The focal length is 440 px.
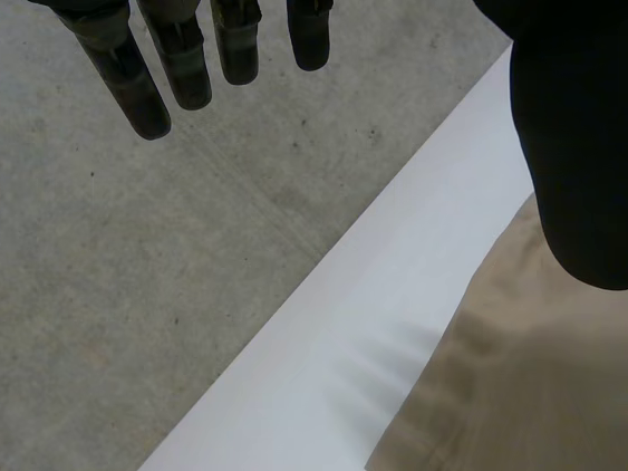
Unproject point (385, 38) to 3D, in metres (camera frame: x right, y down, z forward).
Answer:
(0.119, -0.329, 0.725)

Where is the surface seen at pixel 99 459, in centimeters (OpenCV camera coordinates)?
(-28.7, 30.0, 58.8)

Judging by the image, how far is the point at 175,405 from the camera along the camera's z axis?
0.619m

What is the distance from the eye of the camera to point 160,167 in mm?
613

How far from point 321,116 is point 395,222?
0.773 ft

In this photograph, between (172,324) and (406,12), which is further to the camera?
(406,12)

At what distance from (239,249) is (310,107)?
246 millimetres

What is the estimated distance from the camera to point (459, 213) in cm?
43.3

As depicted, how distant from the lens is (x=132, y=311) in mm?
602

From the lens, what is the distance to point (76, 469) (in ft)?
1.902

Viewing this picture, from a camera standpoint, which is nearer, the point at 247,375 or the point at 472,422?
the point at 472,422

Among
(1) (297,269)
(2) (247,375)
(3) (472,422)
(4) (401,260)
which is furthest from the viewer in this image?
(1) (297,269)

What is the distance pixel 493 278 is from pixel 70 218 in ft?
1.722

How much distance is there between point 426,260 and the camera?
0.412m

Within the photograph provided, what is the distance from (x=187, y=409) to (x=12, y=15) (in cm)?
56.7

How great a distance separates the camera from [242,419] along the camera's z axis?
45.9 cm

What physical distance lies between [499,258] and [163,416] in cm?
51.4

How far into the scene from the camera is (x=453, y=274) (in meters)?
0.360

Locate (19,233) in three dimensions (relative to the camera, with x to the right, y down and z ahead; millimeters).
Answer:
(-374, -2, 560)

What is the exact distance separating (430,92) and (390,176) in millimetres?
169

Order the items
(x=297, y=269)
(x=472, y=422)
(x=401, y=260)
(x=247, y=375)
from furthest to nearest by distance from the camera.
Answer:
(x=297, y=269) > (x=247, y=375) > (x=401, y=260) > (x=472, y=422)

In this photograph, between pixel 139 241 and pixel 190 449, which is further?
pixel 139 241

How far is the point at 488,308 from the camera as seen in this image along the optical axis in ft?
0.947
